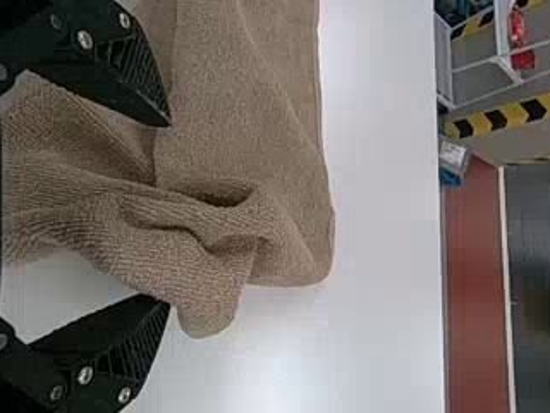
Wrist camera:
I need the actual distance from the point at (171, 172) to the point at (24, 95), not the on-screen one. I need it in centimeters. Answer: My estimate is 8.6 cm.
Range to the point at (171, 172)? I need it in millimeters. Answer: Looks like 249 mm.
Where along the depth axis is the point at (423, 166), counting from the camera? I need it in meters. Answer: I'd say 0.477 m.
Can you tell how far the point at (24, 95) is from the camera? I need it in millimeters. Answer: I'd say 217 mm.
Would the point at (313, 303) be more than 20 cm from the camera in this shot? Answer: Yep
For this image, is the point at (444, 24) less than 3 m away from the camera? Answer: Yep
